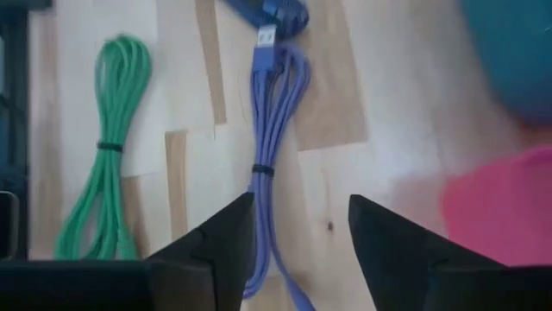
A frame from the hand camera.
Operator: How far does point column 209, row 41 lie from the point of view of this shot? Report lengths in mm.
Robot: 197
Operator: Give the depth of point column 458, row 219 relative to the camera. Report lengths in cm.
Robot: 16
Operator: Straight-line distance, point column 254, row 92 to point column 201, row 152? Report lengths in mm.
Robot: 53
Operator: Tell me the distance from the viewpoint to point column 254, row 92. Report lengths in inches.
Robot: 7
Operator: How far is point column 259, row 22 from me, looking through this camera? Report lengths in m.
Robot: 0.19
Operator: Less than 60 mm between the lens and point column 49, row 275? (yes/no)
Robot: yes
